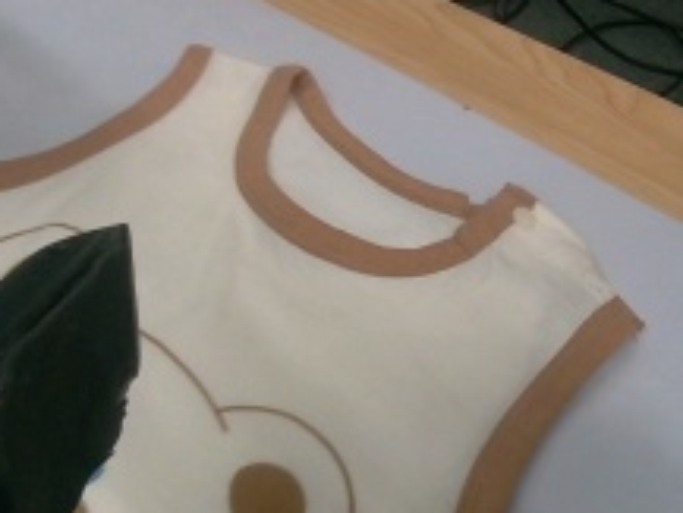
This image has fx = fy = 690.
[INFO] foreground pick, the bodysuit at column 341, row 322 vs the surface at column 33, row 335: The surface at column 33, row 335
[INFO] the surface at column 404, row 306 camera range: 22.4 cm
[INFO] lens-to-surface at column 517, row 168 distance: 26.9 cm
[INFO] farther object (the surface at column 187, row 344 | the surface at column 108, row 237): The surface at column 187, row 344
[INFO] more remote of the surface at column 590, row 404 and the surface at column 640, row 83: The surface at column 640, row 83
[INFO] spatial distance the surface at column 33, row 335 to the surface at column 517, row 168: 22.9 cm
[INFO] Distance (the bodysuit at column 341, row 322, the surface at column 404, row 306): 2.1 cm
